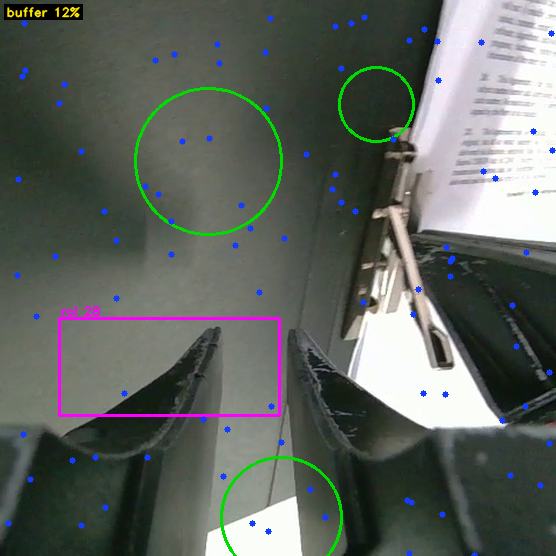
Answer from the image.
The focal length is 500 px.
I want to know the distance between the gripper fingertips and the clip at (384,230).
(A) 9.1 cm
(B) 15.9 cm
A
